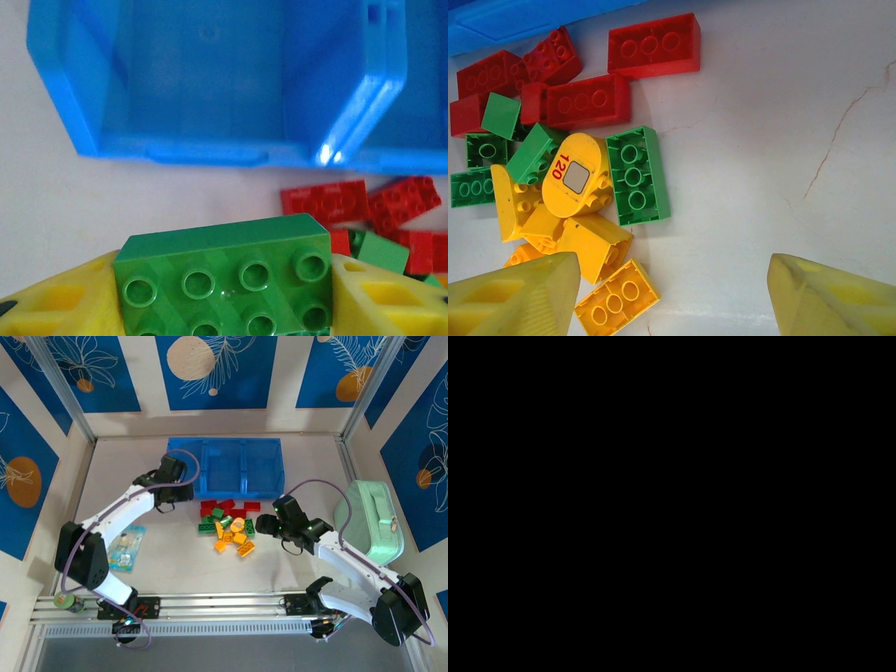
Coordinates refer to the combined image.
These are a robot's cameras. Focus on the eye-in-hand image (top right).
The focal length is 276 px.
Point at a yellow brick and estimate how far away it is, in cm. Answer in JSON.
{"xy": [616, 297], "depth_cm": 18.8}
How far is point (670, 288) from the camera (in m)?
0.195
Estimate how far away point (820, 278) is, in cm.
7.3
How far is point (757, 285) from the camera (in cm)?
17.4
